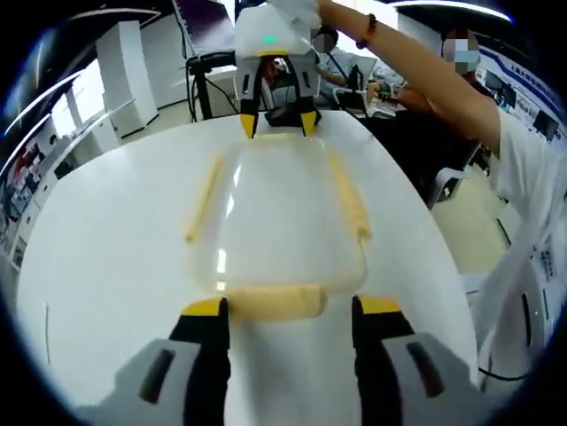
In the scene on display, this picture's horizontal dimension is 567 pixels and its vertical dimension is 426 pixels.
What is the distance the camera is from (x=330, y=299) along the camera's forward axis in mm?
123

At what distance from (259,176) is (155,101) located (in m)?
4.663

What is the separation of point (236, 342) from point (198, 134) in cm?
33.9

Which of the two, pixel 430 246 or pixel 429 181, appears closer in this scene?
pixel 430 246

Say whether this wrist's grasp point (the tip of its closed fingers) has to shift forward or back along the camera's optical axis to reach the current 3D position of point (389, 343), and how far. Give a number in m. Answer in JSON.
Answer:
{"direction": "back", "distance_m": 0.071}

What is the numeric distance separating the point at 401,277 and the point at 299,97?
0.228 metres

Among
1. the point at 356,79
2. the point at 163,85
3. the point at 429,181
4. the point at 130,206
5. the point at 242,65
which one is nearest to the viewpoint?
the point at 242,65

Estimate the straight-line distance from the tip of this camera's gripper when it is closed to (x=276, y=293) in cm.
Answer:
1.0

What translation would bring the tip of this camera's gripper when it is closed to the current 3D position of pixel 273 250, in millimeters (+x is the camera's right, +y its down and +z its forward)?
(-10, -19, 26)

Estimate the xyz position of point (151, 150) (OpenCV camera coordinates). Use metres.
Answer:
(-0.276, -0.124, 0.289)

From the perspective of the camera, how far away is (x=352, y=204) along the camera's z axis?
7.09 inches

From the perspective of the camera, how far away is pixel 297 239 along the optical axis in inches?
6.17

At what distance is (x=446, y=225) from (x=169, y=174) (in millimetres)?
1621

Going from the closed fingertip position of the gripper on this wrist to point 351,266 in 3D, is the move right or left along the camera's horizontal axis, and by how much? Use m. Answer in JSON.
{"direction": "right", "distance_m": 0.053}

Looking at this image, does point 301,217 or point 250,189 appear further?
point 250,189

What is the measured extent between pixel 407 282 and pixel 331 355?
0.281 feet

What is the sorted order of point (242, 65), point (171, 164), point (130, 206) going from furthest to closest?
point (171, 164)
point (130, 206)
point (242, 65)

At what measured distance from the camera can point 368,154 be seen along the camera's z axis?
0.243 m

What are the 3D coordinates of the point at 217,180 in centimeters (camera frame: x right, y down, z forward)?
(-8.4, -3.7, 20.9)

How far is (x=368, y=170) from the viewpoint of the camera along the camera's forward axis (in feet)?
0.718

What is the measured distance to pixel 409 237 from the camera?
154 mm

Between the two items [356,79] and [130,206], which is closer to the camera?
[130,206]

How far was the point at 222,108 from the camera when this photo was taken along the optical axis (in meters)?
1.652

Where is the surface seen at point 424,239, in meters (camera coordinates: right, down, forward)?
(0.139, 0.027, 0.151)

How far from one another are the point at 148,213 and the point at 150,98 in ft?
13.897

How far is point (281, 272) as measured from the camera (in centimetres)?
13.9

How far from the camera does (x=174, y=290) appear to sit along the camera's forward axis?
125 mm
